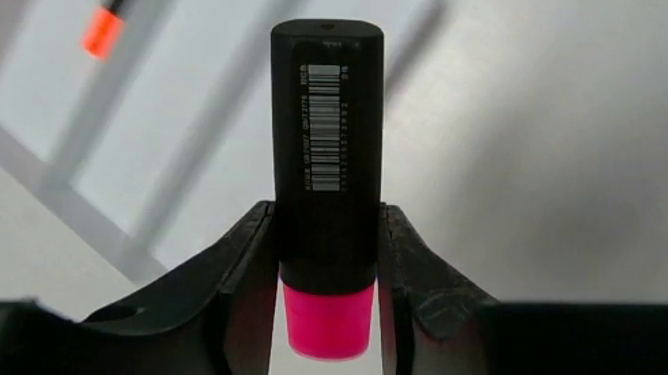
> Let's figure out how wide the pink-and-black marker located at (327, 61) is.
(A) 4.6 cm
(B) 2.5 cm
(B)
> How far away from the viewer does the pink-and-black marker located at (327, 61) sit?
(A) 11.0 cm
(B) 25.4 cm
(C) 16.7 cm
(A)
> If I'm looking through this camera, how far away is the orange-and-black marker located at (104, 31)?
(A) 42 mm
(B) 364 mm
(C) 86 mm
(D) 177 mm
(B)
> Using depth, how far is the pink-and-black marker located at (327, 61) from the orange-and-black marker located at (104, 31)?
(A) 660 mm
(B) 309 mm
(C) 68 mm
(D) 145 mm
(B)
